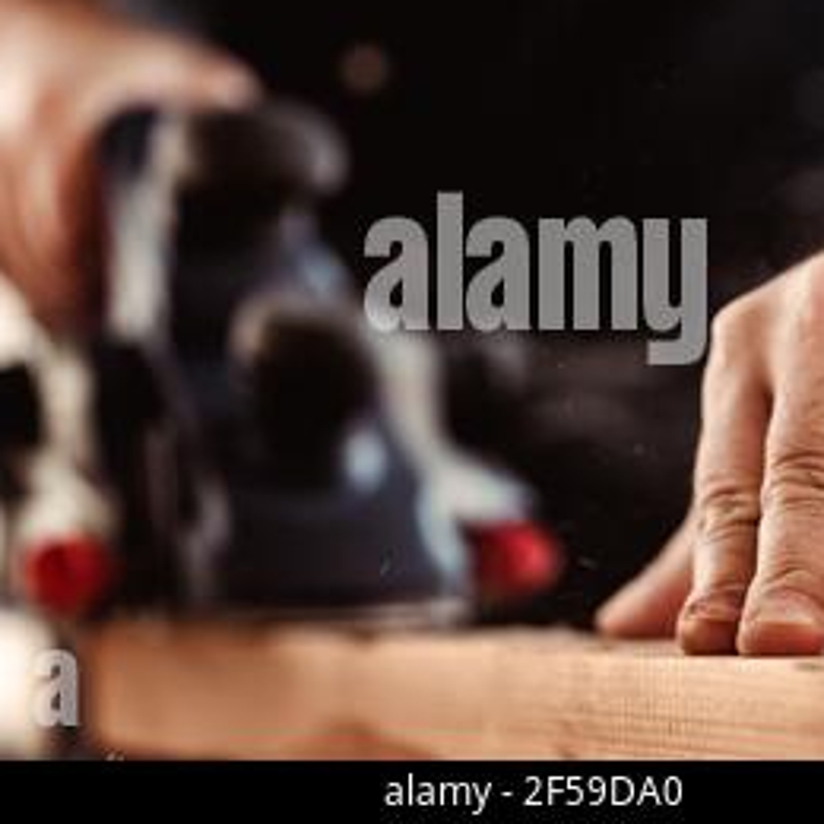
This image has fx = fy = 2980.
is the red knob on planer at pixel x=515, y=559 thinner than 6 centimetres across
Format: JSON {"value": true}
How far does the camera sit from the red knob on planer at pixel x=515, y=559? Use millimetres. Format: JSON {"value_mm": 897}
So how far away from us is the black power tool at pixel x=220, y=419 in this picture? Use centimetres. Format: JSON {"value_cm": 87.8}
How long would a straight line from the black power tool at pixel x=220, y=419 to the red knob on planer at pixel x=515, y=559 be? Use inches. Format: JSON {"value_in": 3.9}
